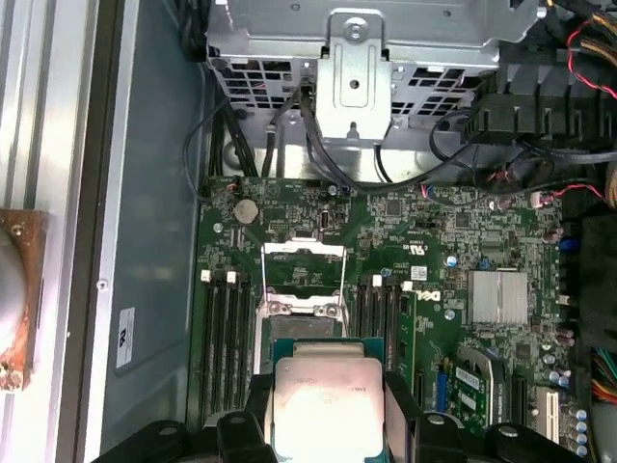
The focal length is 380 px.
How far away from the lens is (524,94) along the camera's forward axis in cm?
25.1

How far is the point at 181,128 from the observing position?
0.276 m

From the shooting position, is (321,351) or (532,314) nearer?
(321,351)

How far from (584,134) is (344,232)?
17.9cm

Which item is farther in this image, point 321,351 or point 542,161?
point 542,161

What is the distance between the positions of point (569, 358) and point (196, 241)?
318 millimetres

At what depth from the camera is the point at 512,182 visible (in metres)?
0.317

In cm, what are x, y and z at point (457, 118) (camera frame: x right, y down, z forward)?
(13.4, -10.4, 33.8)

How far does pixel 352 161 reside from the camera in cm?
34.0

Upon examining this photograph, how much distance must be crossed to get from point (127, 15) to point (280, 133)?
175 millimetres

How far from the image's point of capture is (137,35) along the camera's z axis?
7.15 inches

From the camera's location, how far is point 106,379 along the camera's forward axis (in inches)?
6.62

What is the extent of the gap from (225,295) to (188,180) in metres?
0.097

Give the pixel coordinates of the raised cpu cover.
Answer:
[303,249]

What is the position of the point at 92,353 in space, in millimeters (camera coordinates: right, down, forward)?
(-94, 52, 166)

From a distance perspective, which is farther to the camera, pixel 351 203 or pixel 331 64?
pixel 351 203

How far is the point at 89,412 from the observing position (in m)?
0.164

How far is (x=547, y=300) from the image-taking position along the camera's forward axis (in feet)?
1.027
